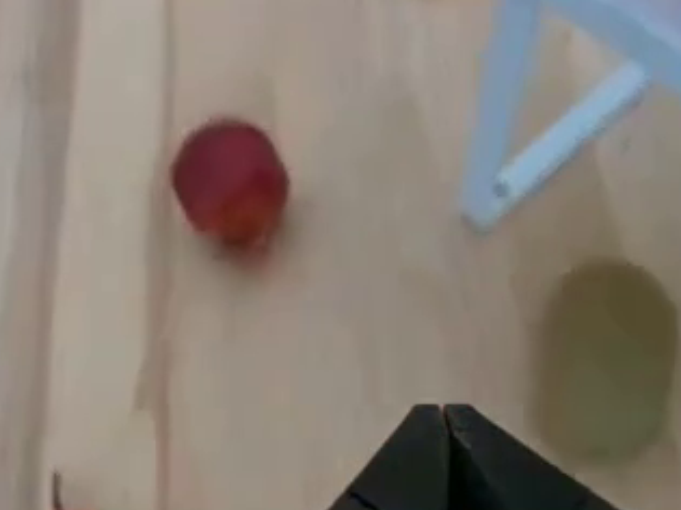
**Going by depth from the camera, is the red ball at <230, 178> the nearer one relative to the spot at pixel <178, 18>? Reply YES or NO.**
YES

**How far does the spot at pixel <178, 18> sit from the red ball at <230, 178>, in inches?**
5.3 inches

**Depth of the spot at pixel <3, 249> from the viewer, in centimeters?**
30.2 centimeters

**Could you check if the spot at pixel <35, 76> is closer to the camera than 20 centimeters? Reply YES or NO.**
NO

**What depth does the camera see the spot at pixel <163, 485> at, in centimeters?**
25.1 centimeters

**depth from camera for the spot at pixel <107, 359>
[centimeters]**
27.5 centimeters

